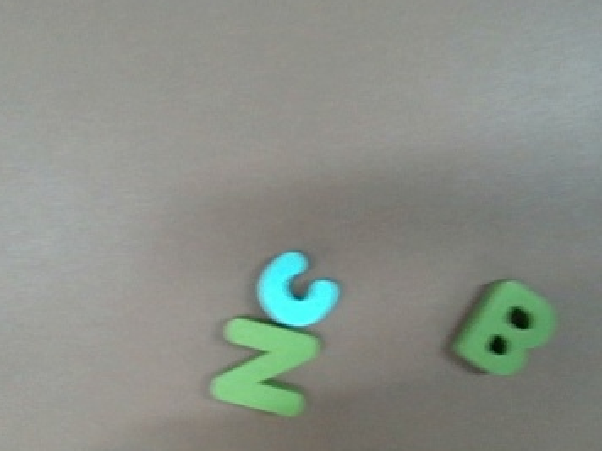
In this picture, how far from the camera is the small green letter @ (511, 321) in centimetres? Answer in JSON.
=> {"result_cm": 23.4}
From this photo, how wide is the small green letter @ (511, 321) in centimetres? Answer in JSON.
=> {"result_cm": 2.5}
